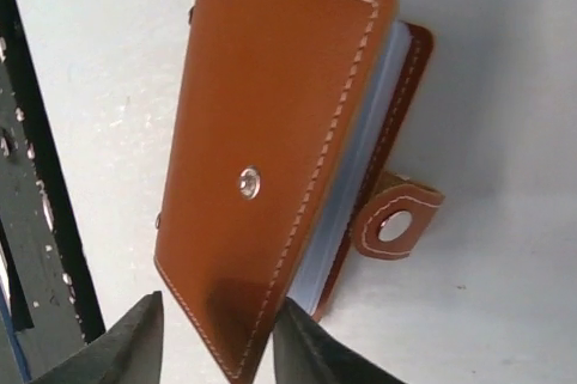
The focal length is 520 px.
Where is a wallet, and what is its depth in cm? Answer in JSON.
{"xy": [304, 67], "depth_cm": 12.0}
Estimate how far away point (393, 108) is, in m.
0.145
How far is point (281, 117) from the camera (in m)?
0.127
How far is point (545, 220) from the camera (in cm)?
13.9
